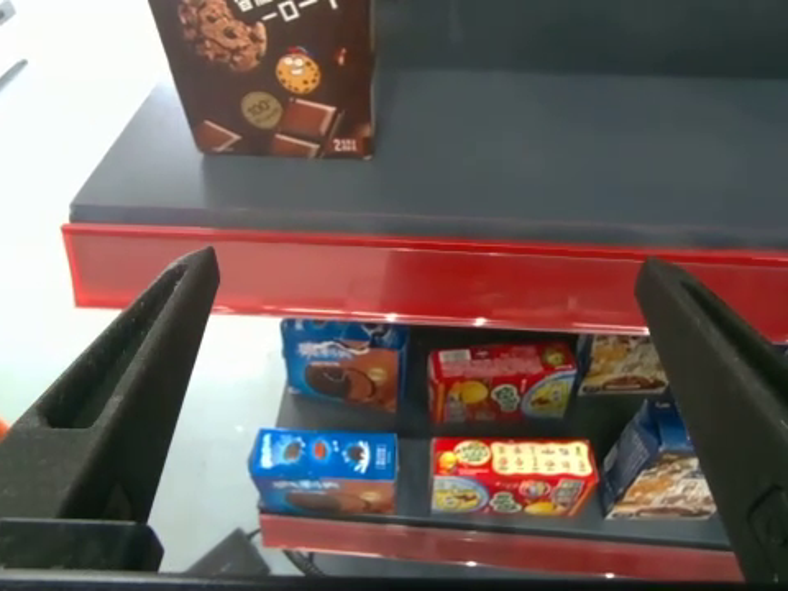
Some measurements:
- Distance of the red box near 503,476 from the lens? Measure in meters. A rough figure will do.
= 0.48
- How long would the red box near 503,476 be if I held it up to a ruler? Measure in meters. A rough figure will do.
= 0.15
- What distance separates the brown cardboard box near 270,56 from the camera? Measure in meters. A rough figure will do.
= 0.23
